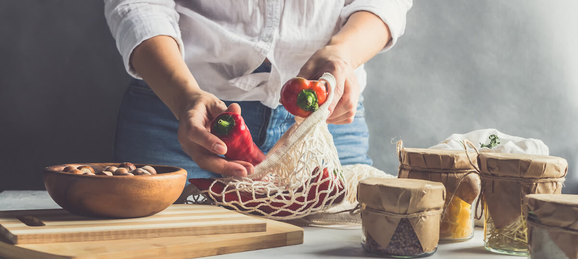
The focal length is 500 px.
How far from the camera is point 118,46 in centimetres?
117

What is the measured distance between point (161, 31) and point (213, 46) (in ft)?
0.55

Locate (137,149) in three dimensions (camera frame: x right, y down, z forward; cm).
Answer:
(-40, 5, 132)

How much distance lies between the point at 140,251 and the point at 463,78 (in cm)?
159

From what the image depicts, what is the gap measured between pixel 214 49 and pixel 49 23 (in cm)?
72

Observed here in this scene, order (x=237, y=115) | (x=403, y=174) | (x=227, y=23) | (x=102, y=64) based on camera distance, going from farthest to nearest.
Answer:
1. (x=102, y=64)
2. (x=227, y=23)
3. (x=237, y=115)
4. (x=403, y=174)

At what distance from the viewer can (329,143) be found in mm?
902

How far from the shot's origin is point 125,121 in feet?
4.38

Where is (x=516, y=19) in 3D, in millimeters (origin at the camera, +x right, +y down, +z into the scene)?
(853, -414, 1870)

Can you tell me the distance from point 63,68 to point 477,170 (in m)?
1.38

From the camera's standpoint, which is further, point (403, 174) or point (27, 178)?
point (27, 178)

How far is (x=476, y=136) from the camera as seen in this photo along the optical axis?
1.08 meters

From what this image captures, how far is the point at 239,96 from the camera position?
1.23 m

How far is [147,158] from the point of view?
4.31 feet

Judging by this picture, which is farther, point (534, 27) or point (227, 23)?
point (534, 27)

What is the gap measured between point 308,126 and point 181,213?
0.24m

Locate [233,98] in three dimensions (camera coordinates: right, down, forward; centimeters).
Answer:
(-14, -8, 125)

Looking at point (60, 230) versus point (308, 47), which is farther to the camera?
point (308, 47)

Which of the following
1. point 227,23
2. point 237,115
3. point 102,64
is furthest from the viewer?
point 102,64

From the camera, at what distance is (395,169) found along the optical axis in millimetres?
1935

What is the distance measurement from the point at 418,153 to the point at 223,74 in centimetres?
66

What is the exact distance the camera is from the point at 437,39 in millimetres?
1880

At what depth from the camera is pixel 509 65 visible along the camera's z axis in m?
1.89
